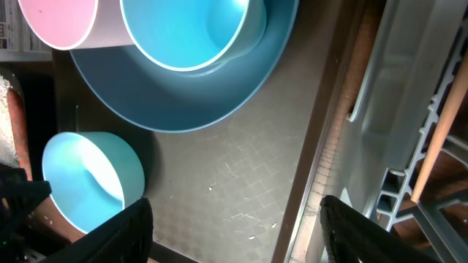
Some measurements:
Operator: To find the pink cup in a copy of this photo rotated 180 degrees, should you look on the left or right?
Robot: right
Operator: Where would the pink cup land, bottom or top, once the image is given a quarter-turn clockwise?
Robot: top
